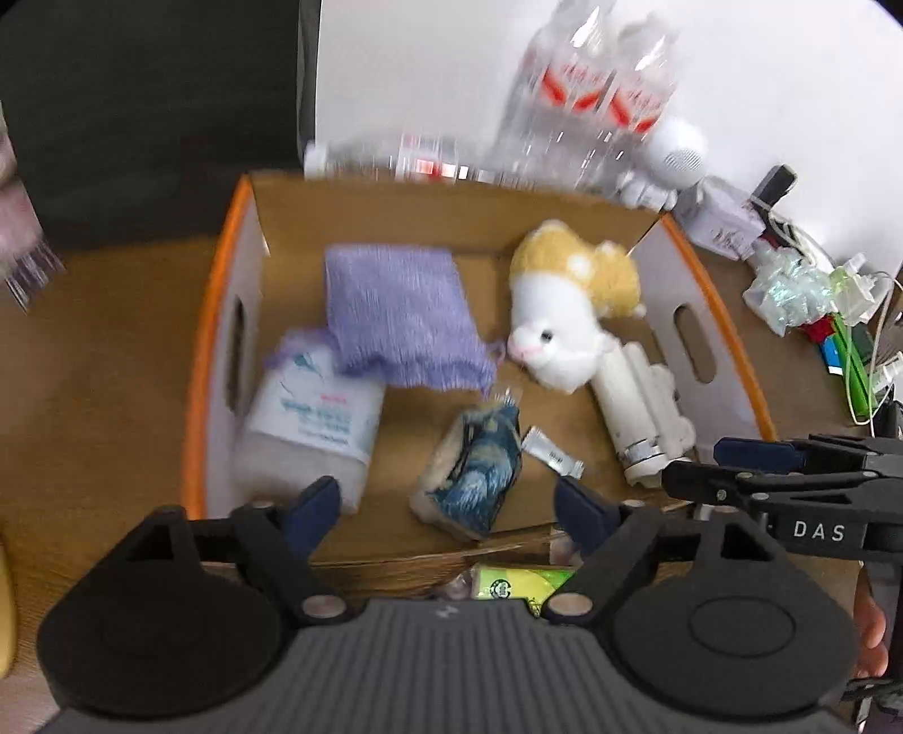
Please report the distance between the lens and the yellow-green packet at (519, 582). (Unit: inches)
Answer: about 7.5in
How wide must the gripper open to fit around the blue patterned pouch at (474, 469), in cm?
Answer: about 4.6cm
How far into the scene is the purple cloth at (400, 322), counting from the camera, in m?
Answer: about 0.219m
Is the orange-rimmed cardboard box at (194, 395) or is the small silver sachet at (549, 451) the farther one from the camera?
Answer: the small silver sachet
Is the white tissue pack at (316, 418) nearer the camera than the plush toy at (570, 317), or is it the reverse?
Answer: the white tissue pack
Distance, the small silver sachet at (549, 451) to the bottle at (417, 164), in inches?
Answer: about 8.6in
